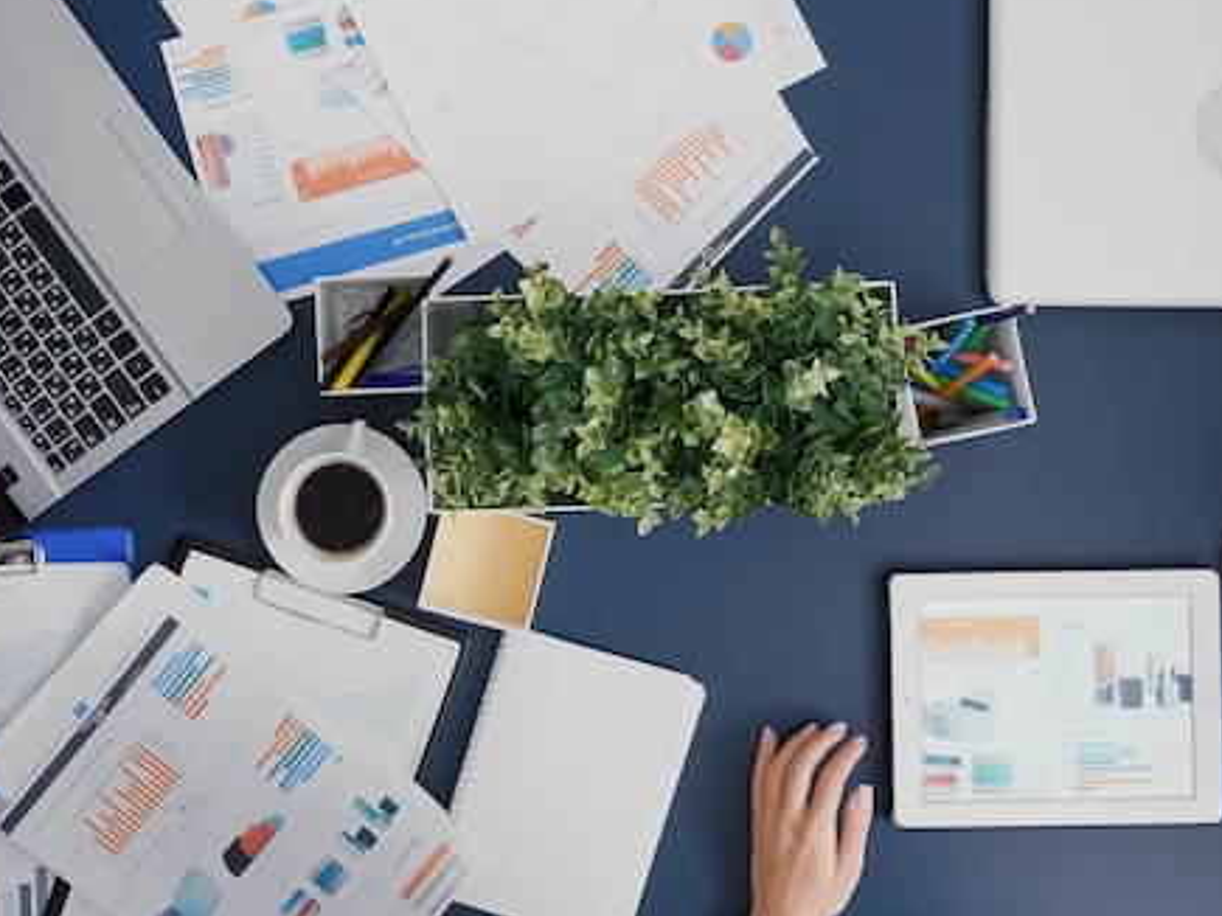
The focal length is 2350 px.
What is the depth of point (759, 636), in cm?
173.1
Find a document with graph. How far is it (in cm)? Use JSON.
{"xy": [301, 150], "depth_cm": 171.8}
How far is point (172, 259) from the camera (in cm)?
170.2
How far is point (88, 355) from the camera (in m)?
1.687
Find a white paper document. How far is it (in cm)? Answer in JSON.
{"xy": [669, 206], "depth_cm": 171.6}
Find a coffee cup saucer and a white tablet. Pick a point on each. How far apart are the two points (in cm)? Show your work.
Coffee cup saucer: pixel (397, 493), depth ≈ 168.4 cm
White tablet: pixel (1057, 698), depth ≈ 171.4 cm
Offset in the image plane ≈ 50.2 cm
Depth offset = 171.4 - 168.4 = 3.0 cm
Total distance = √(offset in the image plane² + depth offset²) = √(50.2² + 3.0²) = 50.3 cm
